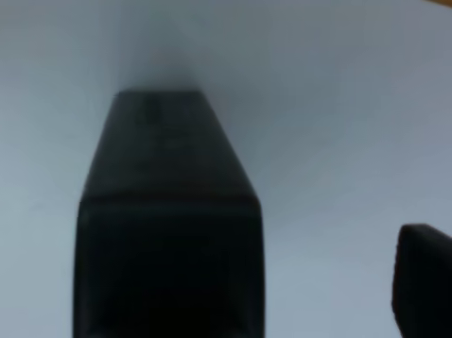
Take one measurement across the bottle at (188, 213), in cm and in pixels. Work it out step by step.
Real size ≈ 3.3 cm
Edges: (78, 213), (260, 213)
Size in the image = 260 − 78 = 182 px
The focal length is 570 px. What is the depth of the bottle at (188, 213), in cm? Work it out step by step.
Depth = focal length × real size ÷ size in the image = 570 × 3.3 ÷ 182 = 10.3 cm
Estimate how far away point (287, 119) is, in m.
0.215
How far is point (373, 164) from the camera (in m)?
0.222
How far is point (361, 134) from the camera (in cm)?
21.8
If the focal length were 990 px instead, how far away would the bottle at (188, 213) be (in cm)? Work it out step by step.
Depth = focal length × real size ÷ size in the image = 990 × 3.3 ÷ 182 = 18.0 cm
